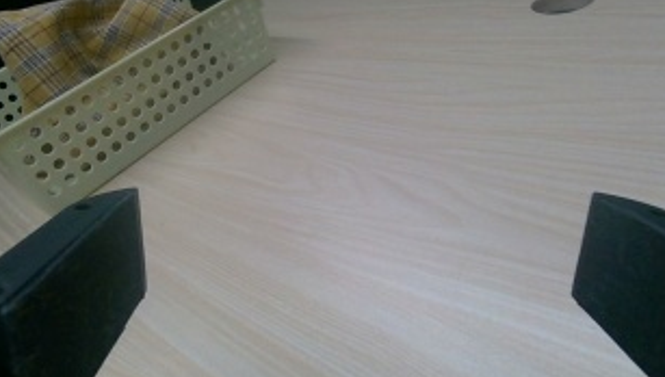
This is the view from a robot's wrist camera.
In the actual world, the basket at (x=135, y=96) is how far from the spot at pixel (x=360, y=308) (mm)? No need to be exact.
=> Around 280 millimetres, point to point.
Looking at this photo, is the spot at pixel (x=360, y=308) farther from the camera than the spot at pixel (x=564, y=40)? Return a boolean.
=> false
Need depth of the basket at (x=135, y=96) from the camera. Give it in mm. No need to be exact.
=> Close to 390 millimetres.
